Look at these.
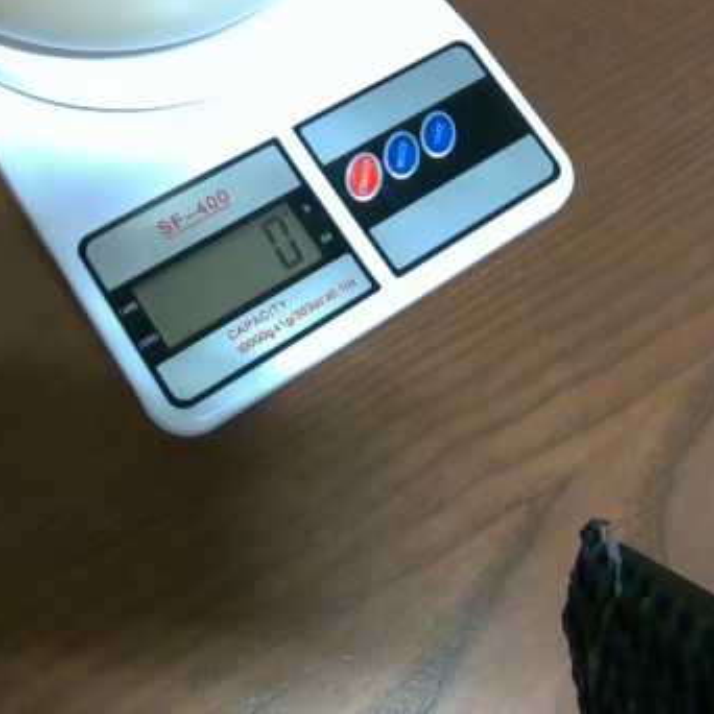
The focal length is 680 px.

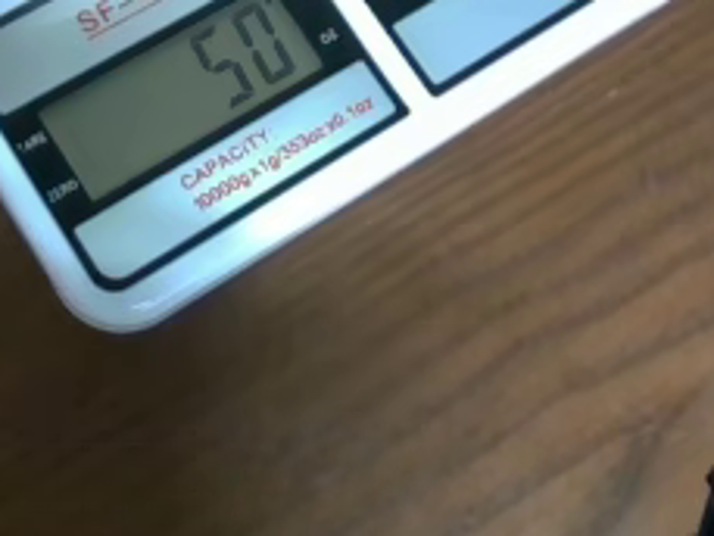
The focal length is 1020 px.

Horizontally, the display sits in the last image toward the left.
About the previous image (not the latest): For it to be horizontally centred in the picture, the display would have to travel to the right.
